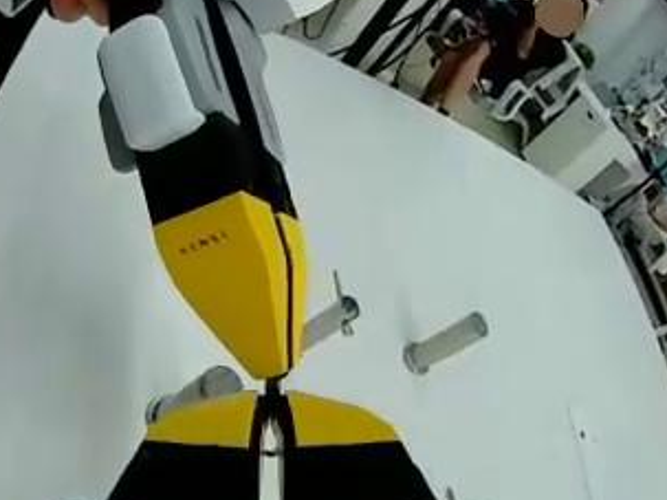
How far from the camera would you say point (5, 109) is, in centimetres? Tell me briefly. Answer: Along the camera's viewing axis, point (5, 109) is 23.6 centimetres out.
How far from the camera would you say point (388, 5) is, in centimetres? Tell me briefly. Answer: Along the camera's viewing axis, point (388, 5) is 76.9 centimetres out.
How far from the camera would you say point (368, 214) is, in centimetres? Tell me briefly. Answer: Along the camera's viewing axis, point (368, 214) is 41.4 centimetres out.
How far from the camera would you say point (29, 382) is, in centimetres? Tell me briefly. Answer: Along the camera's viewing axis, point (29, 382) is 17.9 centimetres out.
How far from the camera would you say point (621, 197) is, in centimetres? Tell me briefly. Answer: Along the camera's viewing axis, point (621, 197) is 333.1 centimetres out.
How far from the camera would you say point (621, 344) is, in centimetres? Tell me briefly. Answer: Along the camera's viewing axis, point (621, 344) is 68.2 centimetres out.
